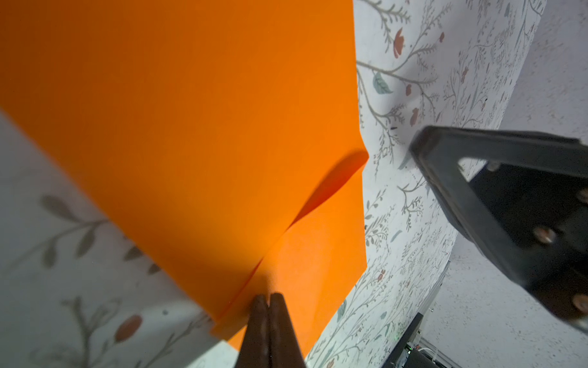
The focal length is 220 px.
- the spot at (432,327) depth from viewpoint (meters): 0.70
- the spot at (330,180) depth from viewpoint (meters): 0.10
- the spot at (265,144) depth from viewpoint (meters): 0.07
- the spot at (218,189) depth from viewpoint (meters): 0.06
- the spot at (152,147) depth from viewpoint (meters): 0.05
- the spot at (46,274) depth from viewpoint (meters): 0.04
